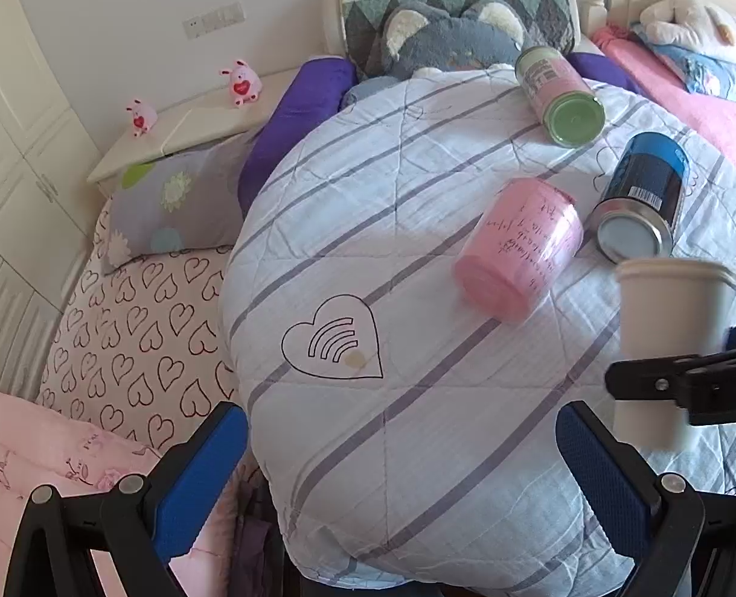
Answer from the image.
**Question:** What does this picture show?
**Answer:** Black and blue gripper jaws reach over a pale striped quilted cover holding a pale cup and several cylindrical containers, with bedding, a plush toy and two small pink figurines around it.

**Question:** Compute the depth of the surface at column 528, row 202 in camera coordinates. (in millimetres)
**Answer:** 188 millimeters

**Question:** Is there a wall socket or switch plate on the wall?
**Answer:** Yes, at the upper left.

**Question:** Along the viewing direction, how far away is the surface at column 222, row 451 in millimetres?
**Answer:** 91 millimeters

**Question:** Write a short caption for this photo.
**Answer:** Robot grippers over a quilted surface in a bedroom

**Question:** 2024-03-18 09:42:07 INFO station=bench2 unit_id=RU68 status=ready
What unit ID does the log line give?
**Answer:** RU68

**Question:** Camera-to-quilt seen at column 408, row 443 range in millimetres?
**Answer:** 189 millimeters

